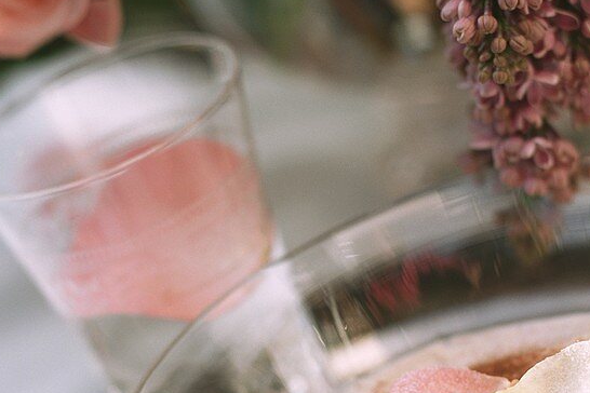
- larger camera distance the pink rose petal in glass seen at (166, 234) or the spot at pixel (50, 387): spot at pixel (50, 387)
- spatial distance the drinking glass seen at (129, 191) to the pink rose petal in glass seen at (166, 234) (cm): 1.3
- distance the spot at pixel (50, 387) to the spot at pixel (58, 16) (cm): 10.3
